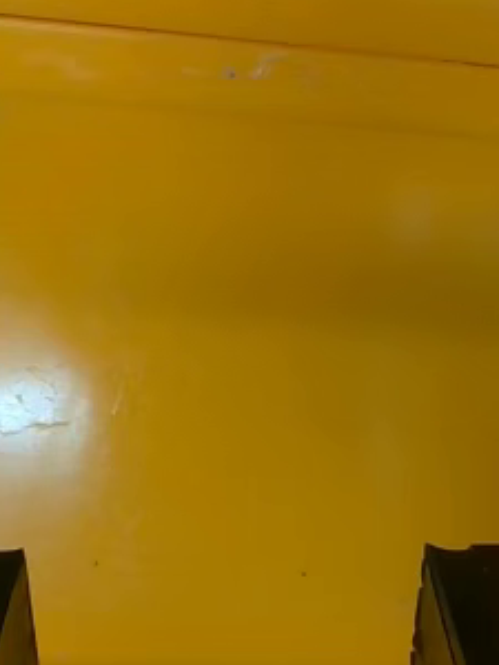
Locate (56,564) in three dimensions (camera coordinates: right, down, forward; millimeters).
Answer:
(-64, 75, 307)

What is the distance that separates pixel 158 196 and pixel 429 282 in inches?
3.30

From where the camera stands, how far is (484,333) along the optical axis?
0.888 feet

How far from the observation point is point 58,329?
25.9cm

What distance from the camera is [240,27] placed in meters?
0.152

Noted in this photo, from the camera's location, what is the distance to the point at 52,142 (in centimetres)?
22.8

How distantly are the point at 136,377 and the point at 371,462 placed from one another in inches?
3.21

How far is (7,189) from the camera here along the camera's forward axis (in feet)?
0.769

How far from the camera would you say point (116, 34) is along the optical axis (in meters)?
0.152

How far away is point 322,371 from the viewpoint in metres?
0.274

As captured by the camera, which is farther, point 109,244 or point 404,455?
point 404,455

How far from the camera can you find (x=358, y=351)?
27.0 cm

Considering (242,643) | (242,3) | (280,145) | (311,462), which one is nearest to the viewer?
(242,3)

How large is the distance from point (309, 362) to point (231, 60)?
131mm

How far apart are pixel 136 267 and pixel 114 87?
9.7 cm

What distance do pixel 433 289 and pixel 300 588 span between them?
121mm

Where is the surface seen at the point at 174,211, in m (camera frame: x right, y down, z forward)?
(-0.021, -0.034, 0.241)

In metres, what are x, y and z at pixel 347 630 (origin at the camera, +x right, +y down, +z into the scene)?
(0.034, 0.103, 0.333)

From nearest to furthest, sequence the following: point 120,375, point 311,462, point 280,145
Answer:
point 280,145 < point 120,375 < point 311,462

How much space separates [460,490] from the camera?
30.3 cm

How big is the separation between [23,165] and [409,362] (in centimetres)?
12.9

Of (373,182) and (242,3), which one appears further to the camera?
(373,182)

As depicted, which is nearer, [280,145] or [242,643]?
[280,145]
